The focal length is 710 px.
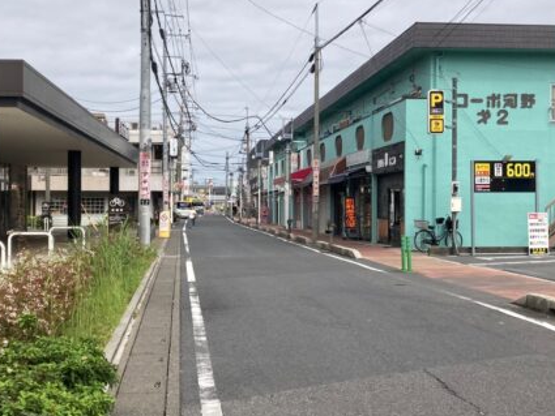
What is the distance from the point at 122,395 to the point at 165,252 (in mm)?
19947

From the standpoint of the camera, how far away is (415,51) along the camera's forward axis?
85.1ft

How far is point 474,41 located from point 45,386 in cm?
2394

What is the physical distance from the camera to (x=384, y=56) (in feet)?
95.4

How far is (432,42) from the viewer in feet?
83.4

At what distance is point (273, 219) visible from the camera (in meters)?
73.5

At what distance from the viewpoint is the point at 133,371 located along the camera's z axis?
704cm

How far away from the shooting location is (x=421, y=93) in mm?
26943

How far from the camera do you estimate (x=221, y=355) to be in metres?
7.92

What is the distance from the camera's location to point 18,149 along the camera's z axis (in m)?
29.1

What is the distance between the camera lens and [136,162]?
40.4 m

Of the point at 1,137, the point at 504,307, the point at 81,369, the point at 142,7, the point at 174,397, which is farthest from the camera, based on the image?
the point at 1,137

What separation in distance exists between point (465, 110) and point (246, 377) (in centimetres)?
2133

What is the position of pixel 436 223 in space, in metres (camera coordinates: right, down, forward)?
(5.82, 0.57, 26.08)

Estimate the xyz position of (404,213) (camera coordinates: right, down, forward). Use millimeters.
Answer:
(4775, 191, 26912)

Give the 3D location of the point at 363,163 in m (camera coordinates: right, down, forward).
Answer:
(3.90, -2.02, 32.26)

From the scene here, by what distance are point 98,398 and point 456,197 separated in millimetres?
20351

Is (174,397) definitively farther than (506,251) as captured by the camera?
No

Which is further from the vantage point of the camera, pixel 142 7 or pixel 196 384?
pixel 142 7

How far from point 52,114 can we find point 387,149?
14.3 meters

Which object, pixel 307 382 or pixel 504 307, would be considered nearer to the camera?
pixel 307 382

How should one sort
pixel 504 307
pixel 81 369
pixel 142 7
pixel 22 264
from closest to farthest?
pixel 81 369, pixel 22 264, pixel 504 307, pixel 142 7

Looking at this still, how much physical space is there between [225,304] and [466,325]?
4064mm
